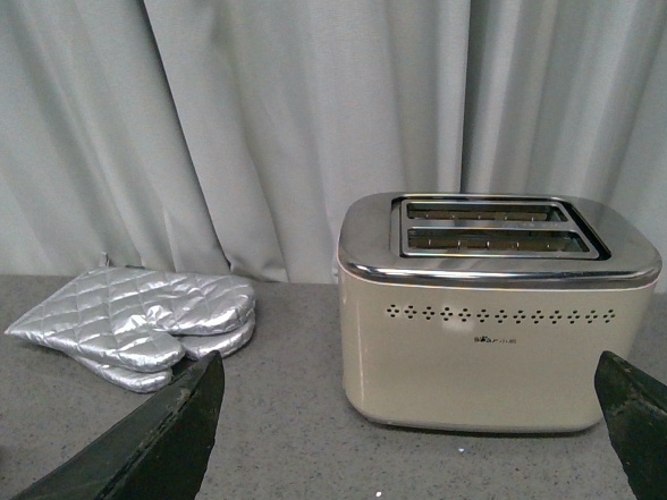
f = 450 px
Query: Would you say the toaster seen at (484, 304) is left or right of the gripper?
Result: right
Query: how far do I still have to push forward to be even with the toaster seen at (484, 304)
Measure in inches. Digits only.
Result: 7.5
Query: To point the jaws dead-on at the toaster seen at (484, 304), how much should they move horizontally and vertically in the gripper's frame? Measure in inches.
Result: right: 3.1 and down: 4.7
